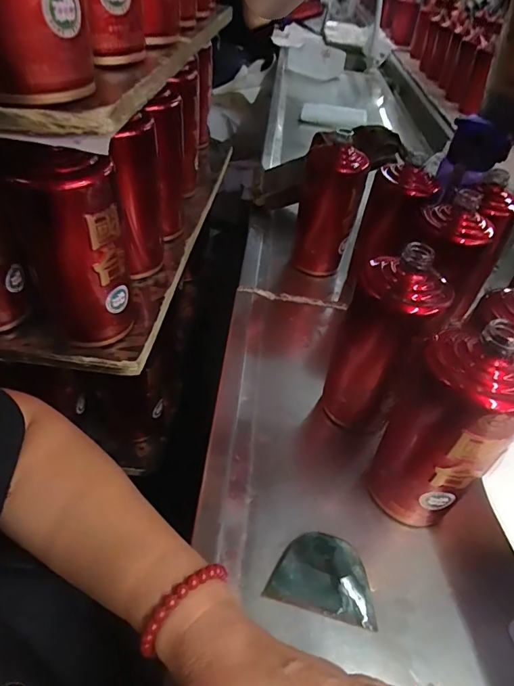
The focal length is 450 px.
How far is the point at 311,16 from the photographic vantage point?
7.456 feet

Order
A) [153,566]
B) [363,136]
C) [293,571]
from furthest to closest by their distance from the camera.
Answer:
[363,136], [293,571], [153,566]

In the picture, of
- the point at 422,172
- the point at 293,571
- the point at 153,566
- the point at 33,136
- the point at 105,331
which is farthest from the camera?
the point at 422,172

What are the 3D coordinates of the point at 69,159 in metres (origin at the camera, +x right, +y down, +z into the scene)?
(-0.135, -0.132, 0.323)

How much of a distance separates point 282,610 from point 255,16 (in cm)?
246.9

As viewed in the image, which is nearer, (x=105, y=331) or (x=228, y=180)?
(x=105, y=331)

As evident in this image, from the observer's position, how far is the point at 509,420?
29.4 cm

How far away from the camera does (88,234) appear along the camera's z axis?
0.36 meters

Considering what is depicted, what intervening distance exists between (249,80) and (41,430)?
1.98 meters

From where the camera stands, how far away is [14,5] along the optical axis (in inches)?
10.97

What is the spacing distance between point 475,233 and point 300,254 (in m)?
0.25

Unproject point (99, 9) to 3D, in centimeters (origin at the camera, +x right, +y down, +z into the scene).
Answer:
(-12.7, -26.9, 36.0)

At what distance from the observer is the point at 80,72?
0.30 m

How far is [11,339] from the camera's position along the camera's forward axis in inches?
17.85

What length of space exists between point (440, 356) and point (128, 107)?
301 millimetres

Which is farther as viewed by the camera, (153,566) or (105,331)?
(105,331)

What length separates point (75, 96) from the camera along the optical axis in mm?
304

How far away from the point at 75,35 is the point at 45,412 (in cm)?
26.1

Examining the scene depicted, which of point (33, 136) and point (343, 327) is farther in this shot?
point (343, 327)

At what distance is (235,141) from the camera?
5.824 ft

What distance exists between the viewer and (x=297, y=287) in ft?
2.27

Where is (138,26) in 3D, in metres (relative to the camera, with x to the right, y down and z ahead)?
(-0.103, -0.276, 0.389)

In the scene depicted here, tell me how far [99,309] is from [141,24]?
9.93 inches
